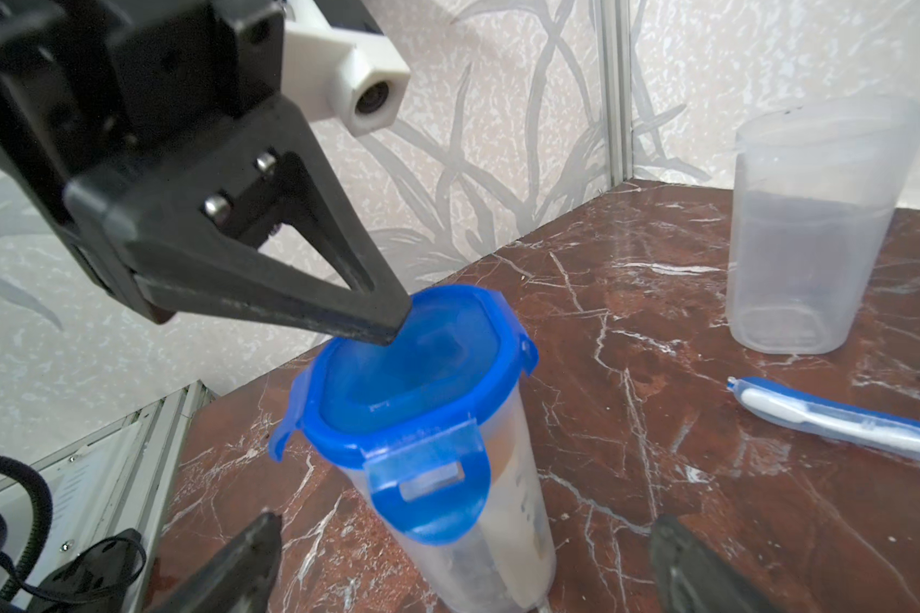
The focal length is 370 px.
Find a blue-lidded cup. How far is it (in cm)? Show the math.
Position in the image: (431, 443)
Endpoints: (389, 529), (538, 357)
Span in the image = sqrt((538 - 389)**2 + (529 - 357)**2) = 228 px
Real span ~ 6.7 cm
Distance from the camera = focal length * real span / span in the image = 370 * 6.7 / 228 = 10.9 cm
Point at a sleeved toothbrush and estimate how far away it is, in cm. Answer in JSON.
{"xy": [855, 433], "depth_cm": 19.8}
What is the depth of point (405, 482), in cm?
9.9
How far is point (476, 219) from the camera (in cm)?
58.2
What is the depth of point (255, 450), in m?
0.348
